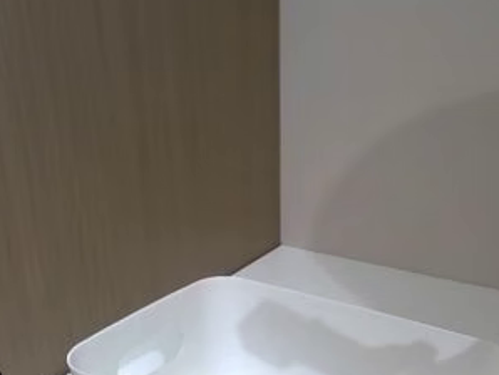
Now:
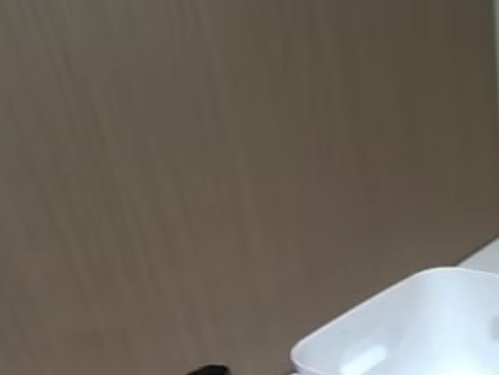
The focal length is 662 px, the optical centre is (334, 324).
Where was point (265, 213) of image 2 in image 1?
[36, 206]
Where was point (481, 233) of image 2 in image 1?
[258, 243]
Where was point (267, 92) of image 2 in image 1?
[45, 78]
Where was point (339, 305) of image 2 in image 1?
[112, 308]
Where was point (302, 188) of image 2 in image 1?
[79, 183]
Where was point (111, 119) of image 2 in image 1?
out of view
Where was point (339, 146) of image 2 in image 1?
[120, 144]
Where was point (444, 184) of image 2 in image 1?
[224, 194]
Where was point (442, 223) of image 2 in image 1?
[221, 231]
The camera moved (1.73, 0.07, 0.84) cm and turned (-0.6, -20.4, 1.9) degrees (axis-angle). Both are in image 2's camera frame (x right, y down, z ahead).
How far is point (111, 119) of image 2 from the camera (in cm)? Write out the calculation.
Same point in image 1: out of view, so can't triangulate
Estimated depth ~ 50.5 cm
